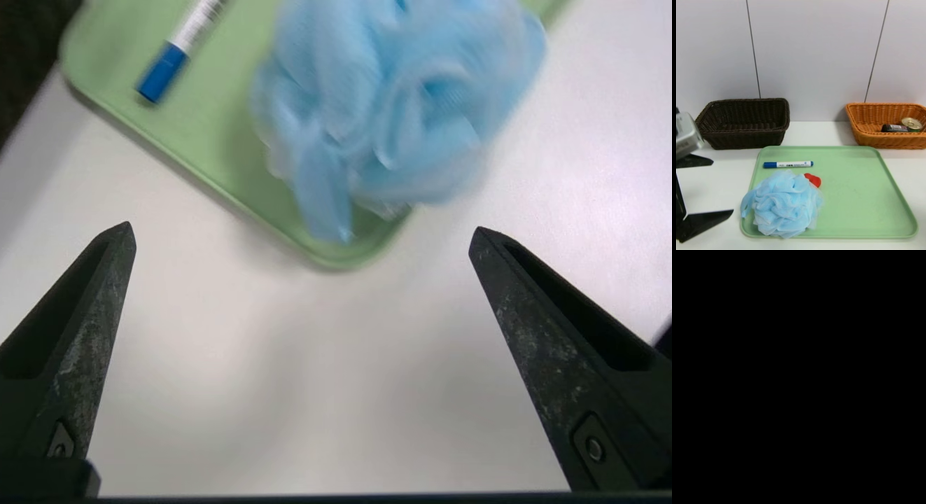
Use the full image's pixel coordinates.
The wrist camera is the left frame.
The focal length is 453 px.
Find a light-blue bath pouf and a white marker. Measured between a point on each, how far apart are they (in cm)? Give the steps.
Light-blue bath pouf: pixel (390, 105), depth ~ 17.1 cm
White marker: pixel (180, 48), depth ~ 29.1 cm
Offset in the image plane ~ 13.0 cm
Depth offset = 29.1 - 17.1 = 12.0 cm
Straight-line distance = sqrt(offset in the image plane**2 + depth offset**2) = sqrt(13.0**2 + 12.0**2) = 17.7 cm
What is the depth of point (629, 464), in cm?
6.9
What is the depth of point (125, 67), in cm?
31.4
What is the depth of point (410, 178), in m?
0.190
